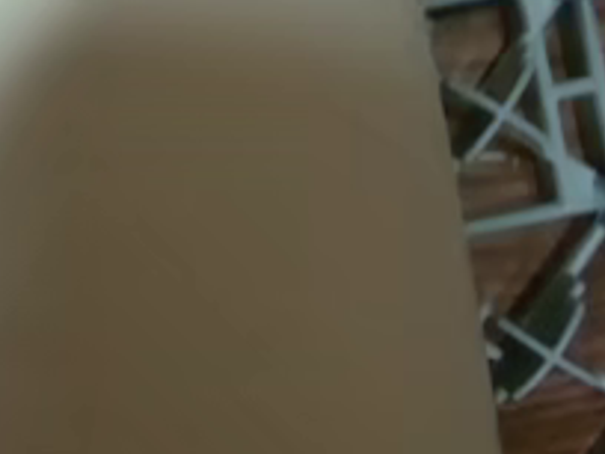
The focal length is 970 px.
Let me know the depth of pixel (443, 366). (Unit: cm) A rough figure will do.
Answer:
Approx. 8 centimetres
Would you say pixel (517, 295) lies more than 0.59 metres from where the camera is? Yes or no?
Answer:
No
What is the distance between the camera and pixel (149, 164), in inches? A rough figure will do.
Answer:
Approx. 3 inches
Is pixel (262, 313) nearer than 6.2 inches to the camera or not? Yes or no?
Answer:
Yes
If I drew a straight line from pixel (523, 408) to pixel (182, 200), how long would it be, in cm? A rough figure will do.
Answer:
Approx. 19 centimetres
